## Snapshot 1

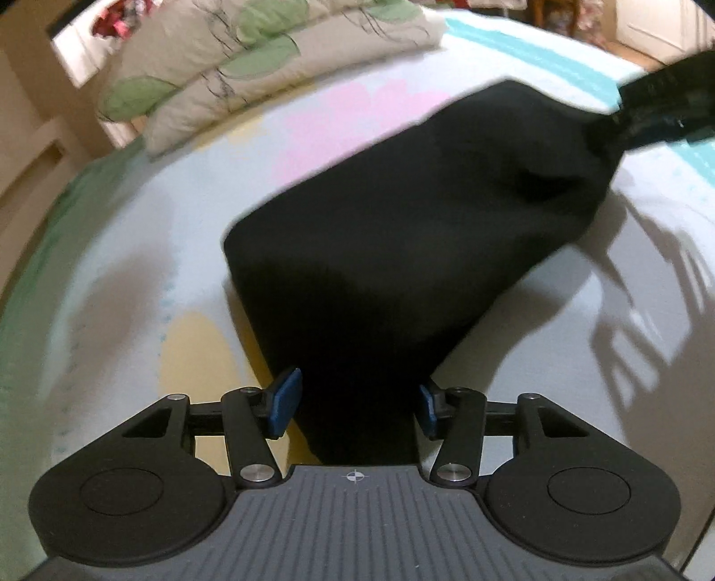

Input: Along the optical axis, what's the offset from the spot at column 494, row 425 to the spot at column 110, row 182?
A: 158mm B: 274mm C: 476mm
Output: C
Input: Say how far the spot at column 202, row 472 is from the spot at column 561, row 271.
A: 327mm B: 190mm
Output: B
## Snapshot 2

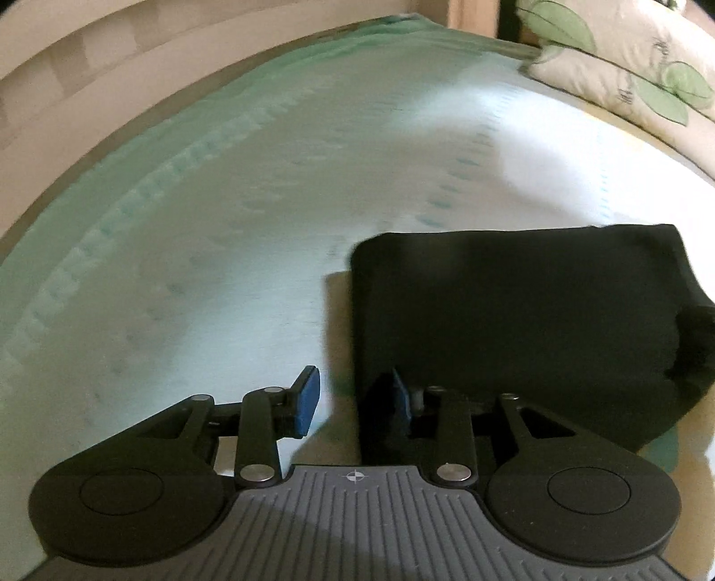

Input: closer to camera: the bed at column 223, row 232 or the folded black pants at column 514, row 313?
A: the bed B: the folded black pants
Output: B
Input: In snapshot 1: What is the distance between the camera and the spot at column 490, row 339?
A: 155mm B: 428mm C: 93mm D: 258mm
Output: A
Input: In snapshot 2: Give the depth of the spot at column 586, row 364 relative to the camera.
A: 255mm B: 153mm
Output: B
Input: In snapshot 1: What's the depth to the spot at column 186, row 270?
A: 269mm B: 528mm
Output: A
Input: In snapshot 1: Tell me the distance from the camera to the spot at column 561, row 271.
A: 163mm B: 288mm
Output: A
